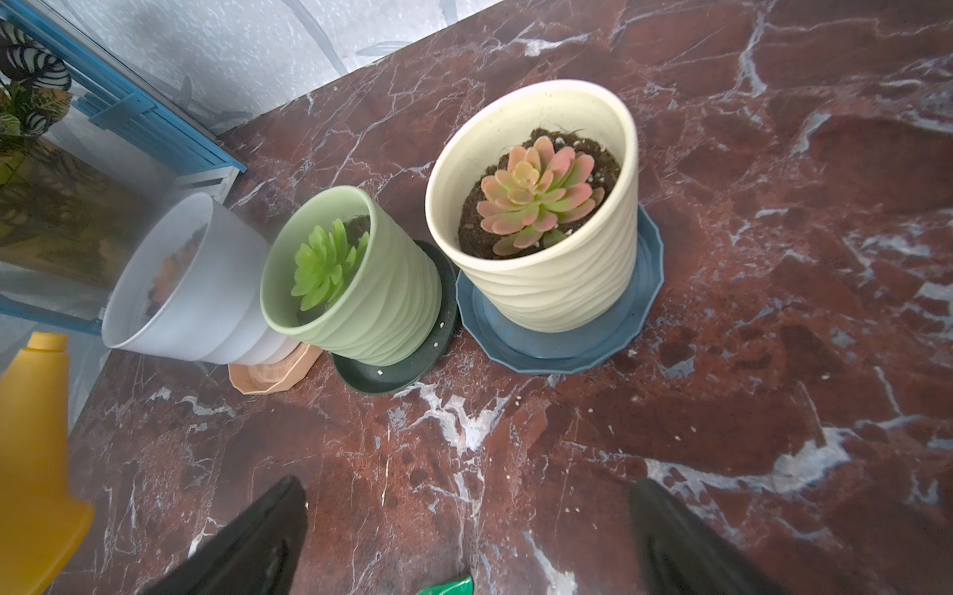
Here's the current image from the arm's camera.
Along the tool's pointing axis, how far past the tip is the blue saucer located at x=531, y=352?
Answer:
12.5 centimetres
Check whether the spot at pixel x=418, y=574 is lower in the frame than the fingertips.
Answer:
yes
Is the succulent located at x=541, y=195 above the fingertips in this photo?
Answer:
yes
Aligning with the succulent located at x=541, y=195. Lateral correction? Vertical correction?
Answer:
3.7 centimetres right, 5.7 centimetres up
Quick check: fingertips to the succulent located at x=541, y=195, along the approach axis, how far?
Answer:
11.1 centimetres
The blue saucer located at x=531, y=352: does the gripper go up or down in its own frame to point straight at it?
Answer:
down
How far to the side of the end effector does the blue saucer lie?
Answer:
4.3 centimetres right
